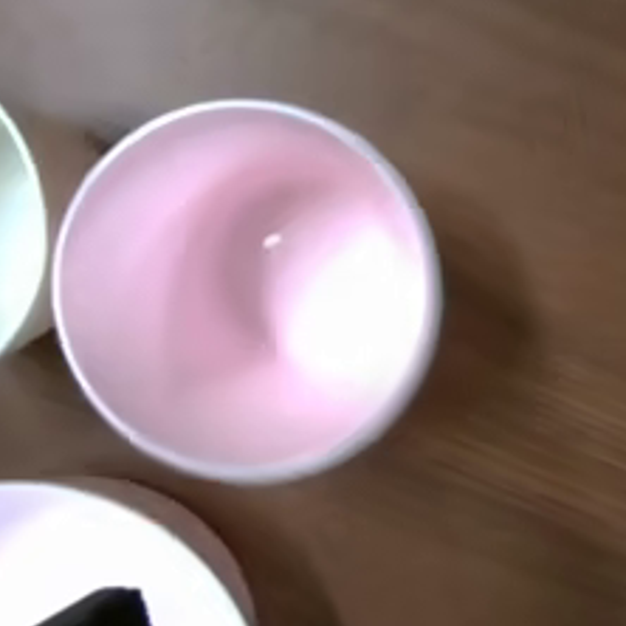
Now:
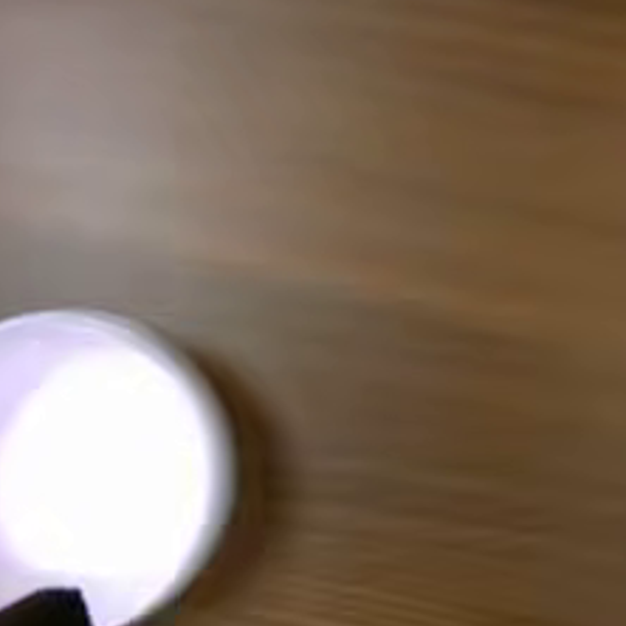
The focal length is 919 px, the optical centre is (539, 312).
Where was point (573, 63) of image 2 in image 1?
out of view
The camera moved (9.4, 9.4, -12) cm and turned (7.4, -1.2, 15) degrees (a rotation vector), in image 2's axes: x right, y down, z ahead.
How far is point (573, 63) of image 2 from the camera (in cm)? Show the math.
In image 1: out of view, so can't triangulate
Estimated depth ≈ 40.2 cm
